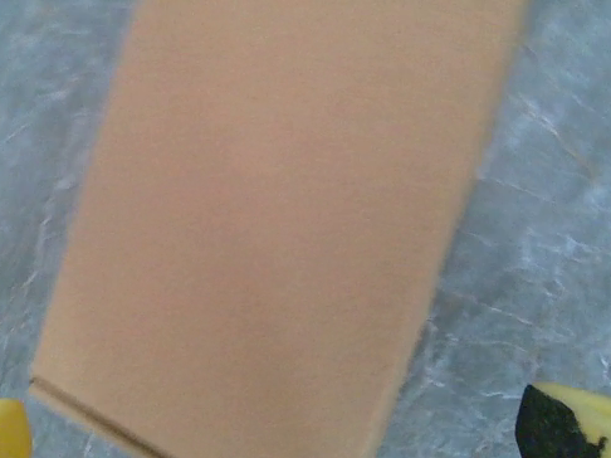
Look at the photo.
Q: How much extra distance from the camera does point 117,316 have compared with point 477,126? [cm] Return JSON.
A: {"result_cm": 3.6}
Q: Checking: how far is point 221,351 from my camera right now? [cm] Return JSON.
A: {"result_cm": 17.6}
Q: whats closer to the camera point 385,354 or point 140,198
Return JSON.
A: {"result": "point 385,354"}
Q: So how far away from us is point 451,381 in this picture? [cm] Return JSON.
A: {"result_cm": 19.6}
Q: Next, the distance between point 451,381 and point 221,351. [cm] Return JSON.
A: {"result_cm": 9.0}
Q: please estimate depth for point 346,121
[cm] Return JSON.
A: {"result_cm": 16.4}
Q: Checking: how far is point 346,121 from point 117,316? [cm] Return JSON.
A: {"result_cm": 11.5}
